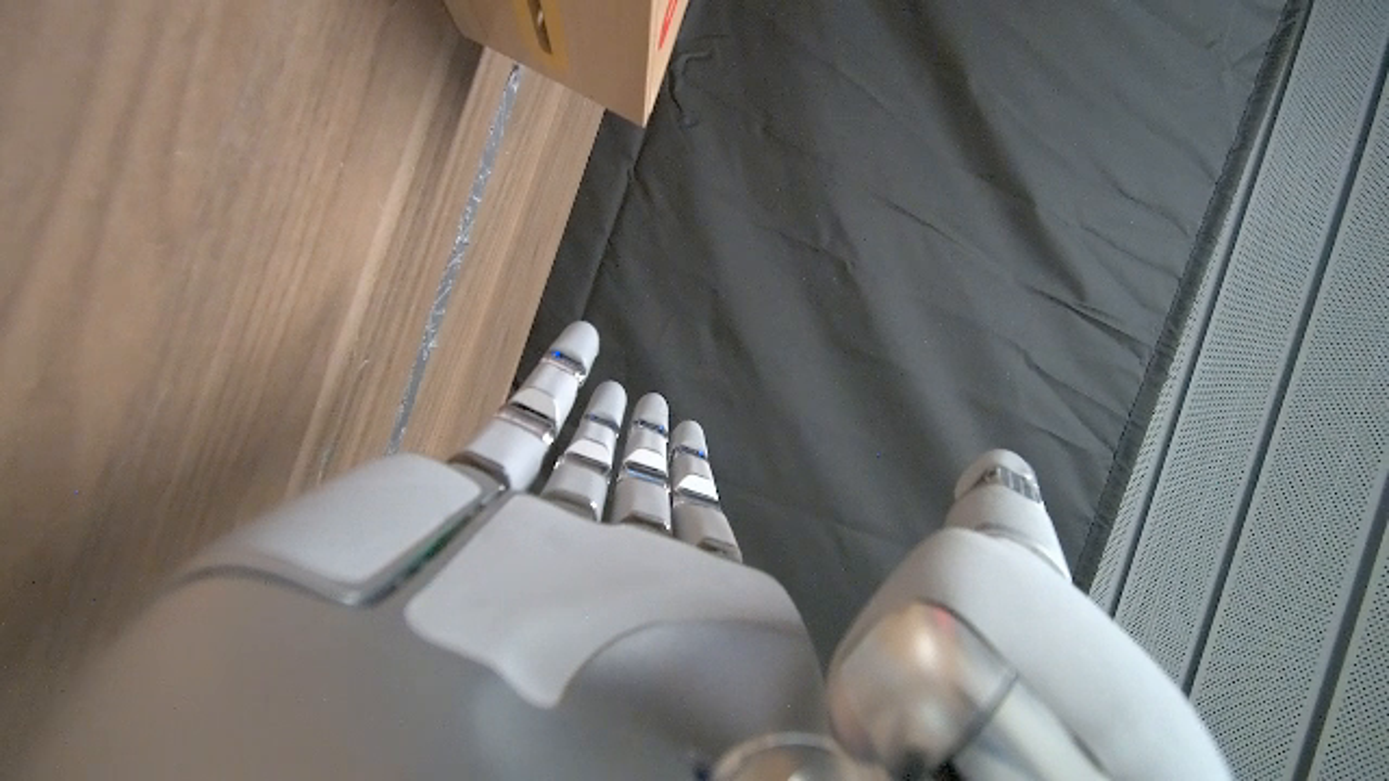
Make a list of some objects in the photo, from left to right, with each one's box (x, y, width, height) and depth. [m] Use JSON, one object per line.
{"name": "cardboard box", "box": [445, 0, 243, 126], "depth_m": 0.181}
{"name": "black fabric sheet", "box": [523, 0, 757, 655], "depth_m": 0.609}

